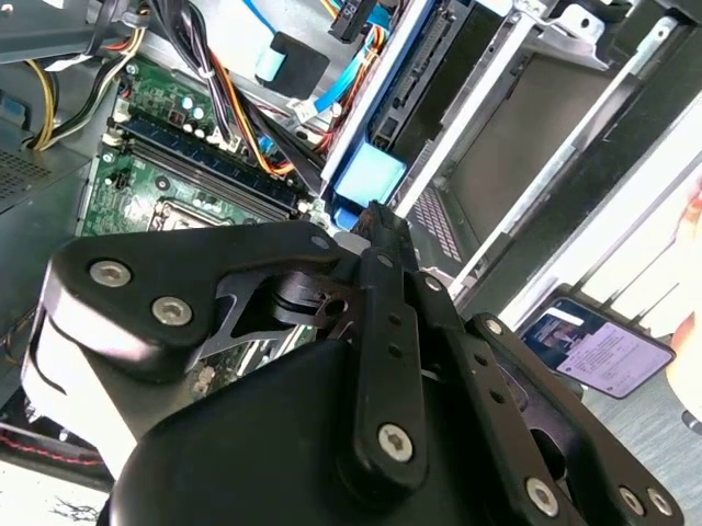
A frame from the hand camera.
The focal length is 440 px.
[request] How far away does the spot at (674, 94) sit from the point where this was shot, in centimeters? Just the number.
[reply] 15.7
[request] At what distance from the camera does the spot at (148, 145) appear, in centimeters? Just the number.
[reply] 31.0
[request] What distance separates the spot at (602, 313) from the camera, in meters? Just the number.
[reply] 0.415
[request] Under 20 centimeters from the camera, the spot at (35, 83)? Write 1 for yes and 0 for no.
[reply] 0
